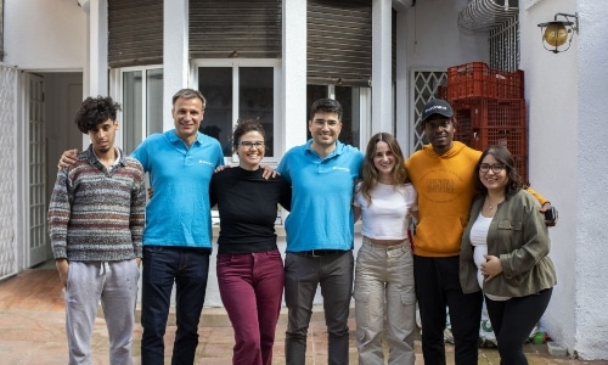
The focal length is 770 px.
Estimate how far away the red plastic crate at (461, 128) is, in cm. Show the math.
Endpoints: (463, 106), (464, 143)
Actual span: about 36.4 cm
Apparent span = sqrt((464 - 463)^2 + (143 - 106)^2) = 37 px
Depth = focal length * actual span / apparent span = 770 * 36.4 / 37 = 757.5 cm
